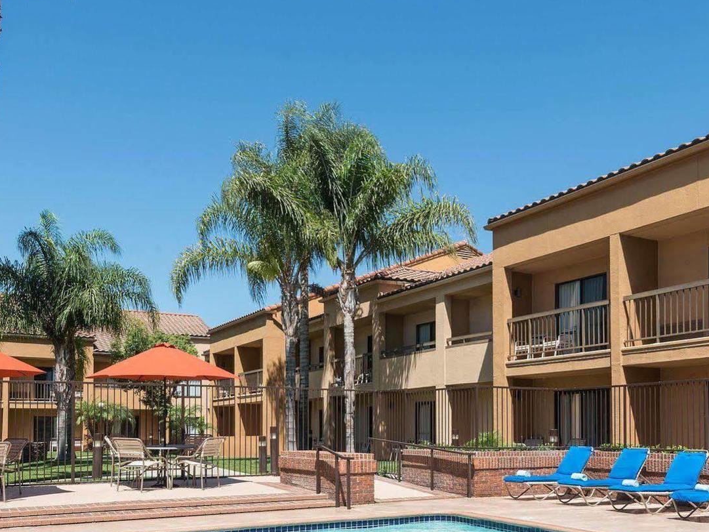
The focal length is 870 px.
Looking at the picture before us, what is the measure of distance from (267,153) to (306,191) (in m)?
2.20

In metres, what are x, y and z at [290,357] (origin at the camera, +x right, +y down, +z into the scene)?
(-2.01, 2.93, 28.32)

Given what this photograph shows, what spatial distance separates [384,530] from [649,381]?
27.6ft

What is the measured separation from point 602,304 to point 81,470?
1410cm

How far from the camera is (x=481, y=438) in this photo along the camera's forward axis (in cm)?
1938

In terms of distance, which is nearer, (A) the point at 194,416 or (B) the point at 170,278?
(B) the point at 170,278

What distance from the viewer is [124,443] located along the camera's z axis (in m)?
16.8

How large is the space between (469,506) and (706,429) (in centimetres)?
651

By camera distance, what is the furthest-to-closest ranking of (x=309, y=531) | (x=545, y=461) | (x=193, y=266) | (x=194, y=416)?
(x=194, y=416), (x=193, y=266), (x=545, y=461), (x=309, y=531)

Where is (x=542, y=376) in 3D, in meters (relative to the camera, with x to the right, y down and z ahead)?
(5.04, 2.97, 22.97)

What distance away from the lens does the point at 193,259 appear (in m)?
29.6

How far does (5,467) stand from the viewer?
15.7 meters

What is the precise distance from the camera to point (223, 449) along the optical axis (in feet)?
146

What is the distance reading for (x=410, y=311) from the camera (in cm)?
3151

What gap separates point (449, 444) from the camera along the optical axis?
2413 centimetres

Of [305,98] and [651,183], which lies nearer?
[651,183]

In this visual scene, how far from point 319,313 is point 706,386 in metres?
20.1

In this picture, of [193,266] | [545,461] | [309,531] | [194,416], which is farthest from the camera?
[194,416]

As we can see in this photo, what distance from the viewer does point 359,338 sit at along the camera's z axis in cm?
3490

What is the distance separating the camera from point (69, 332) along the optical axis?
34466 millimetres

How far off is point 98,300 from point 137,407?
19.0m

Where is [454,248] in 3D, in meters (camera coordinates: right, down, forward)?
(3.25, -0.57, 28.14)

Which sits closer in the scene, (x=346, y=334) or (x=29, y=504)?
(x=29, y=504)
